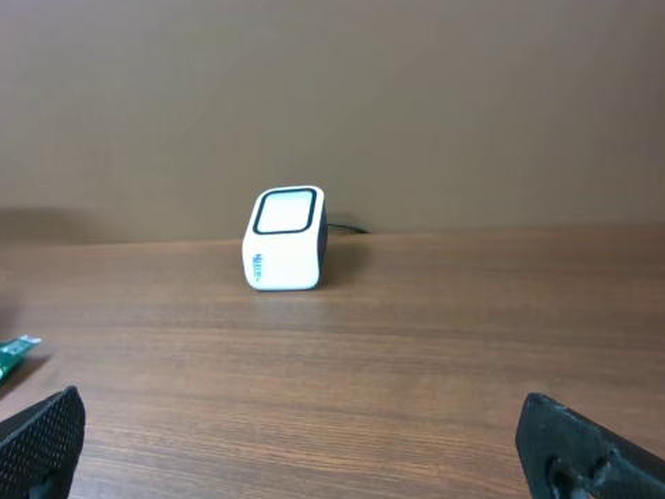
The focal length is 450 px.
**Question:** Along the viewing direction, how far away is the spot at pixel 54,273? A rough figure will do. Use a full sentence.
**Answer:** Looking through the camera, the spot at pixel 54,273 is about 26 in away.

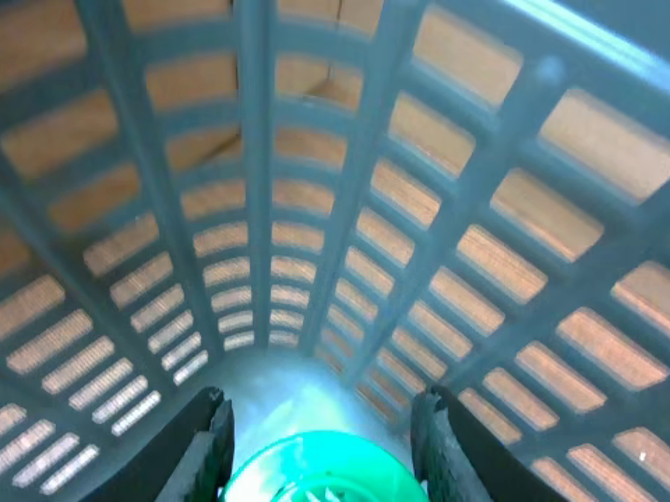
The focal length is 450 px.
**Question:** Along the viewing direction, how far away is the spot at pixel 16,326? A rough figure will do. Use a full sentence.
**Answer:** Looking through the camera, the spot at pixel 16,326 is about 5 in away.

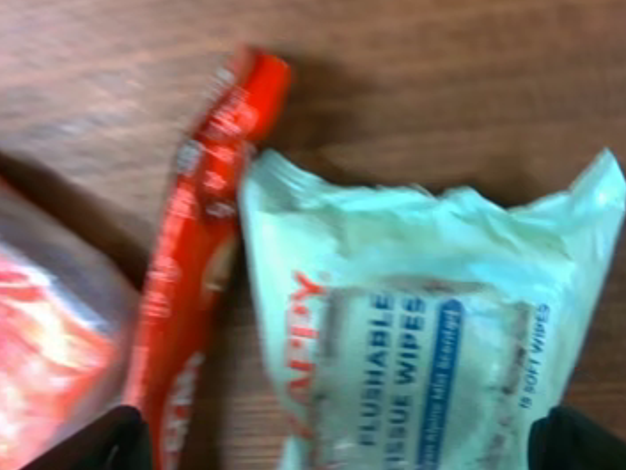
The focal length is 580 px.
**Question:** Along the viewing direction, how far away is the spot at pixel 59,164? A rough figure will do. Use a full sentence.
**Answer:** Looking through the camera, the spot at pixel 59,164 is about 6 in away.

